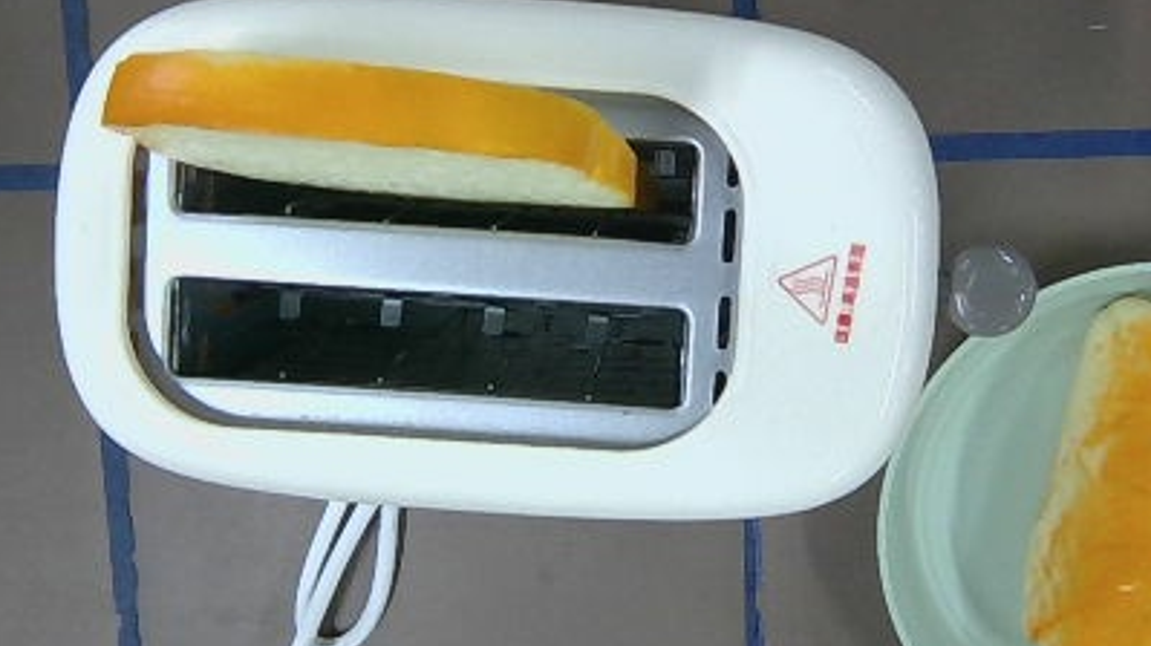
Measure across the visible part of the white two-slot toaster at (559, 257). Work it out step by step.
Actual span ≈ 22.0 cm
Edges: (55, 227), (936, 281)
Span in pixels = √((936 − 55)² + (281 − 227)²) = 883 px
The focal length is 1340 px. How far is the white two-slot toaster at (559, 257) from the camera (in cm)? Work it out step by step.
Depth = focal length × actual span / span in pixels = 1340 × 22.0 / 883 = 33.4 cm
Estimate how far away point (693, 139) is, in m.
0.332
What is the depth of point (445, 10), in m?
0.333
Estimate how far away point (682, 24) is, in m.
0.332
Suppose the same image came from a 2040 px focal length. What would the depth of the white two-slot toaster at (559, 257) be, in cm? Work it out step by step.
Depth = focal length × actual span / span in pixels = 2040 × 22.0 / 883 = 50.8 cm
